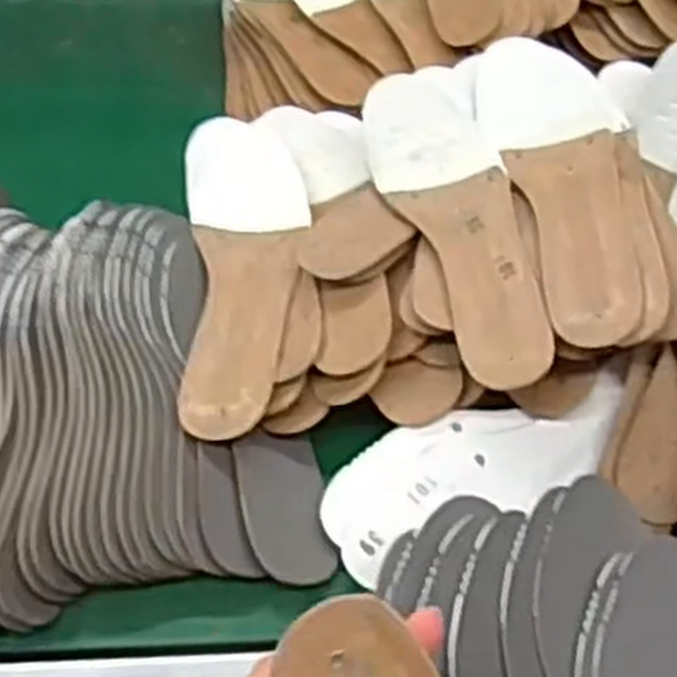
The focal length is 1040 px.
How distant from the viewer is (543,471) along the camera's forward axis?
0.60 m

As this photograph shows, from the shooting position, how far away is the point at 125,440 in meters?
0.62

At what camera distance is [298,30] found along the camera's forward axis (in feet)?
2.91

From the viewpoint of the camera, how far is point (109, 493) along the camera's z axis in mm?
598

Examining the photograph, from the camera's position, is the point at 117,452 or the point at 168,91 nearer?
the point at 117,452

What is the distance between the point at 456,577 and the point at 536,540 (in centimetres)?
5.3

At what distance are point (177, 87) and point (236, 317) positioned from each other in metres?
0.33

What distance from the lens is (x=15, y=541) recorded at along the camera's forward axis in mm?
574

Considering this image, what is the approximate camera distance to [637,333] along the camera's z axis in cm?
58.0

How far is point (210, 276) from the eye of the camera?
0.69m

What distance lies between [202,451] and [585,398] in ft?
0.75

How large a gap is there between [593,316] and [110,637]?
32.9 centimetres

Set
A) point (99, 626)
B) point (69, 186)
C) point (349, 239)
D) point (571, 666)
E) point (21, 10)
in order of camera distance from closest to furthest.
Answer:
point (571, 666) < point (99, 626) < point (349, 239) < point (69, 186) < point (21, 10)

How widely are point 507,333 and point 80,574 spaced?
0.883 ft

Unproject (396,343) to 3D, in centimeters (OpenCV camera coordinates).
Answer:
(3.6, 0.3, 63.9)

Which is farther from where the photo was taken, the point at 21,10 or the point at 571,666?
the point at 21,10

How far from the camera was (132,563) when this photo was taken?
0.58 metres

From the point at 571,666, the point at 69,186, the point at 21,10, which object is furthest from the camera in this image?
the point at 21,10

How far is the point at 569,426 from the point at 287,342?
179 millimetres

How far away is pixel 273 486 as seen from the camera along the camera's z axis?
61.4 centimetres

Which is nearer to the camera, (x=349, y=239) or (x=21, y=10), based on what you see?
(x=349, y=239)

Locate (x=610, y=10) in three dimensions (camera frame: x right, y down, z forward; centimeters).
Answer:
(22.6, -27.4, 84.2)

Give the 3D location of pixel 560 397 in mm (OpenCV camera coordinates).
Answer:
(135, 36, 625)
